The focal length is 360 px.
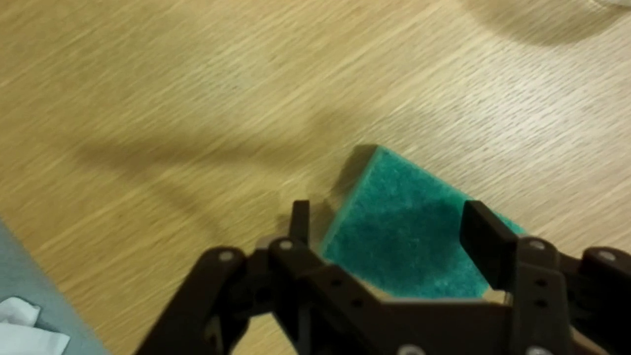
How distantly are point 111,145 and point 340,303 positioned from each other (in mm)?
151

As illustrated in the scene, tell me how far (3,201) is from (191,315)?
0.527 feet

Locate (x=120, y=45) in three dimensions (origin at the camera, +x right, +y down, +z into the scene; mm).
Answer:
(-95, -64, 173)

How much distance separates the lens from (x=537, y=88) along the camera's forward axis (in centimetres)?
18.2

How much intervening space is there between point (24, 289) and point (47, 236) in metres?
0.387

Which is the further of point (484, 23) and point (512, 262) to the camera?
point (484, 23)

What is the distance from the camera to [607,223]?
197mm

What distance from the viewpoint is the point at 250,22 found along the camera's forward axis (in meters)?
0.173

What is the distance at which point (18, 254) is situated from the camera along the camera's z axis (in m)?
0.460

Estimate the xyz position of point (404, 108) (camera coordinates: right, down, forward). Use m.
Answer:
(0.043, -0.036, 0.182)

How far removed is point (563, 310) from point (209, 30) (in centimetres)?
17.3

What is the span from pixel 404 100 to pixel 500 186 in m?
0.069

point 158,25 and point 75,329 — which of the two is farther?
point 75,329

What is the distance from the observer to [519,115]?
0.605 feet

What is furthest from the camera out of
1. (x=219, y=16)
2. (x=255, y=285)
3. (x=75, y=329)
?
(x=75, y=329)

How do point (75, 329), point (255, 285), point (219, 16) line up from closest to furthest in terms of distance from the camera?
point (255, 285) → point (219, 16) → point (75, 329)

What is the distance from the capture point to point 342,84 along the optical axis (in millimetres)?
179

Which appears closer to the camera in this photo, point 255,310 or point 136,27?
point 255,310

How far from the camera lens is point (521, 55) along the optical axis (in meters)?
0.179

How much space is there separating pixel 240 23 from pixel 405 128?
0.314 ft

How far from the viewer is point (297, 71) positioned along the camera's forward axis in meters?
0.177

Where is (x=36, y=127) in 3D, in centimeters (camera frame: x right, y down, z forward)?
(-13.9, -2.6, 17.8)

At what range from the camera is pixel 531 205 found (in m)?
0.194
